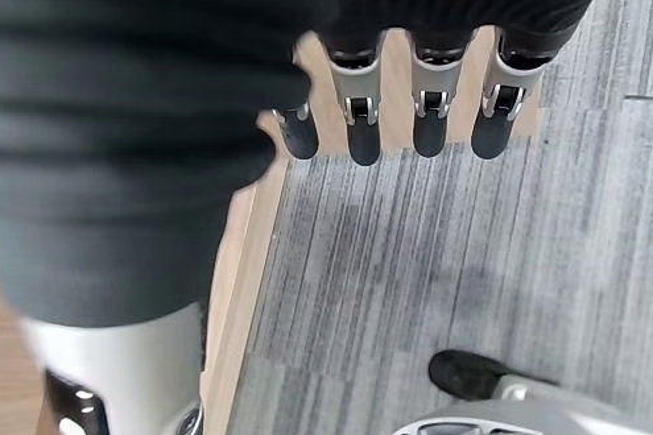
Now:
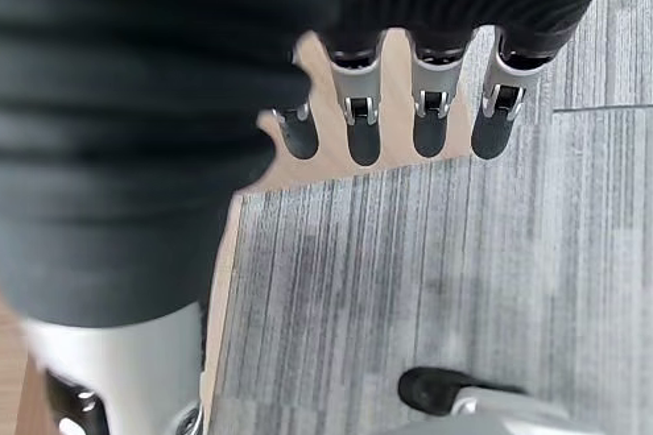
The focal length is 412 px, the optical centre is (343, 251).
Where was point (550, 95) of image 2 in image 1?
[624, 80]
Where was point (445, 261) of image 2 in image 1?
[490, 245]
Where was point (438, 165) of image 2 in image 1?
hidden
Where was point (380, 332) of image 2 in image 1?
[415, 311]
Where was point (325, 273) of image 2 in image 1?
[364, 246]
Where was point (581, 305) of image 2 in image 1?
[630, 304]
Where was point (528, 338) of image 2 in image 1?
[569, 332]
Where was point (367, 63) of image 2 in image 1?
on the gripper
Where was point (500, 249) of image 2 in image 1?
[550, 239]
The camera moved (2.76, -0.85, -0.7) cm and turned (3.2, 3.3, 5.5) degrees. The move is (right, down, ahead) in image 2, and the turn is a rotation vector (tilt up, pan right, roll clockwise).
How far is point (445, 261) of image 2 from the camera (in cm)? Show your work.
In image 1: (490, 245)
Lens distortion: small
With the camera's turn undone = (490, 245) rotated by (-3.2, -3.3, -5.5) degrees = (464, 255)
Disparity in x = 464 − 445 = 19 px
Pixels from centre = 464 − 343 = 121 px
Depth = (focal length × move right − pixels from centre × move ahead) / disparity = (412 × 2.76 − 121 × (-0.7)) / 19 = (1137.12 − (-84.7)) / 19 = 1221.82 / 19 = 64.3 cm
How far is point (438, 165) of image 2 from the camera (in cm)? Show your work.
In image 1: hidden, so can't triangulate
Estimated depth ≈ 68.6 cm
